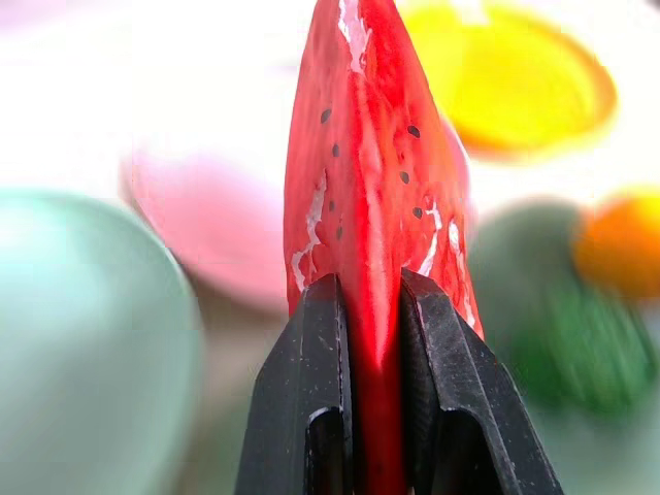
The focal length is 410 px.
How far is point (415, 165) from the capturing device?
0.107 m

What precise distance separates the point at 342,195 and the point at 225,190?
0.179 m

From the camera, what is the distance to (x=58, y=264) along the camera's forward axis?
209 mm

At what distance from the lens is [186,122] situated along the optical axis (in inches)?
11.34

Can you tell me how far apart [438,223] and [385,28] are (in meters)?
0.054

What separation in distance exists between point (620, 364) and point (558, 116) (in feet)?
0.763

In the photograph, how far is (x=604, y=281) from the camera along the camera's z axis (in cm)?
22.8

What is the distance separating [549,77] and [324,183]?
0.386 metres

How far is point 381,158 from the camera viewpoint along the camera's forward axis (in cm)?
8.2

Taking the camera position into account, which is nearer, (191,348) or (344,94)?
(344,94)

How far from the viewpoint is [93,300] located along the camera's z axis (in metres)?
0.202

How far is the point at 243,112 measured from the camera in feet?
0.971

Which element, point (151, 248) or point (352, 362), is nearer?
point (352, 362)

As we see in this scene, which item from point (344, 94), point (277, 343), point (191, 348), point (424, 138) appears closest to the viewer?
point (277, 343)

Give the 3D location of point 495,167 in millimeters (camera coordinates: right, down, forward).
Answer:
(124, -61, 305)

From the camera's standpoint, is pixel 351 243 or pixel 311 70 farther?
pixel 311 70

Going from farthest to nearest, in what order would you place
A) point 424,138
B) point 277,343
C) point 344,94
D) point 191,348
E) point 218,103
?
1. point 218,103
2. point 191,348
3. point 424,138
4. point 344,94
5. point 277,343

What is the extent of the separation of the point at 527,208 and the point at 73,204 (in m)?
0.291

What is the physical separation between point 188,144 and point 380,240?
0.233 meters

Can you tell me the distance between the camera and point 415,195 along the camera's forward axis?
0.106m

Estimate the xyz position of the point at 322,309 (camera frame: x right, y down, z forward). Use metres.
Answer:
(-0.001, 0.011, 0.072)

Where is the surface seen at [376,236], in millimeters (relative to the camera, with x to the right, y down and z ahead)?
(9, -2, 74)

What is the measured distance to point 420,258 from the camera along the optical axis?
4.26 inches
